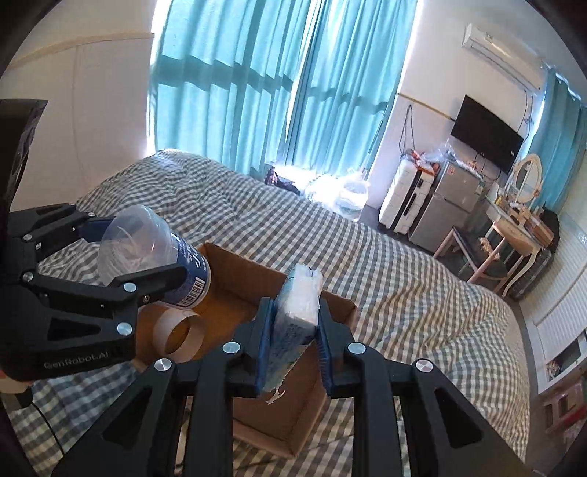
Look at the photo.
Q: Could you estimate how far pixel (345, 101) is from the camera? Roughly is fine. Answer in a sentence.
A: Along the camera's viewing axis, pixel (345, 101) is 178 cm out.
Q: Could you estimate how far pixel (290, 248) is from the camera? Roughly is fine. Answer in a sentence.
A: Along the camera's viewing axis, pixel (290, 248) is 45 cm out.
Q: Could you estimate how far pixel (342, 212) is from the camera? Roughly is fine. Answer in a sentence.
A: Along the camera's viewing axis, pixel (342, 212) is 165 cm out.
Q: Could you estimate how far pixel (290, 308) is from the camera? Roughly is fine. Answer in a sentence.
A: Along the camera's viewing axis, pixel (290, 308) is 10 cm out.
Q: Could you estimate how far pixel (266, 153) is from the camera? Roughly is fine. Answer in a sentence.
A: Along the camera's viewing axis, pixel (266, 153) is 189 cm out.
Q: Could you estimate how far pixel (239, 265) is from the camera? Roughly is fine. Answer in a sentence.
A: Along the camera's viewing axis, pixel (239, 265) is 29 cm out.
